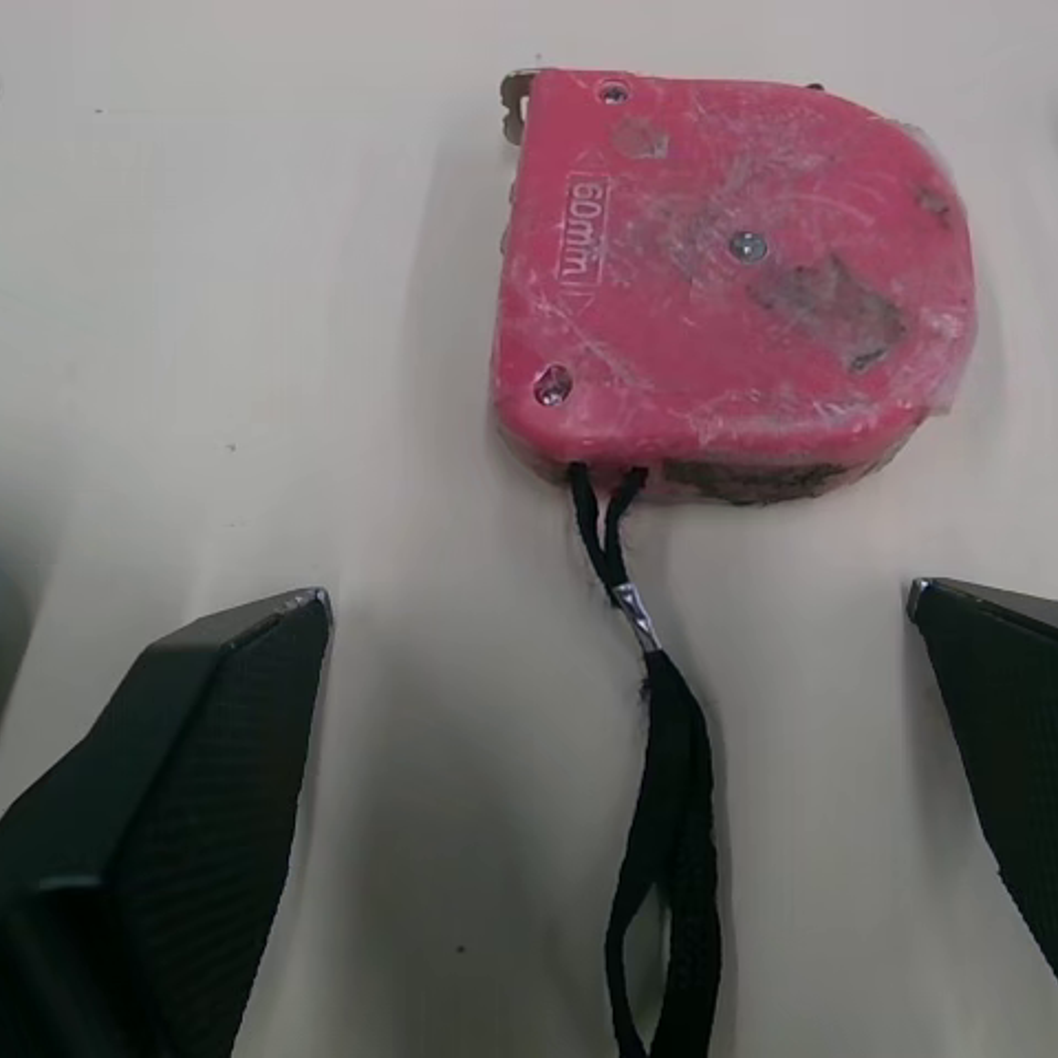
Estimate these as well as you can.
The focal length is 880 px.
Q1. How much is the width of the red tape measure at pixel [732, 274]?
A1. 5.7 cm

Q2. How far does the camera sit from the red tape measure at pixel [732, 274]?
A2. 10.5 cm

